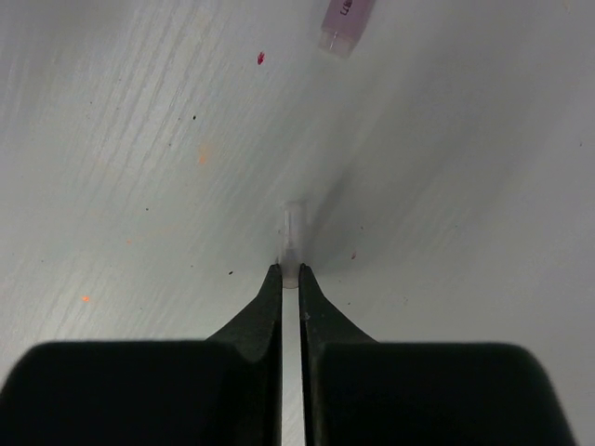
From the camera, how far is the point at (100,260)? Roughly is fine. 15 centimeters
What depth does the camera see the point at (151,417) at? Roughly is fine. 3 centimeters
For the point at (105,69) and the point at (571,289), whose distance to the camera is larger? the point at (571,289)
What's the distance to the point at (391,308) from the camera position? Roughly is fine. 16 centimeters
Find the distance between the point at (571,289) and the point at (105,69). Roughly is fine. 20 centimeters
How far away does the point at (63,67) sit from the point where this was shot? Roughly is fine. 12 centimeters
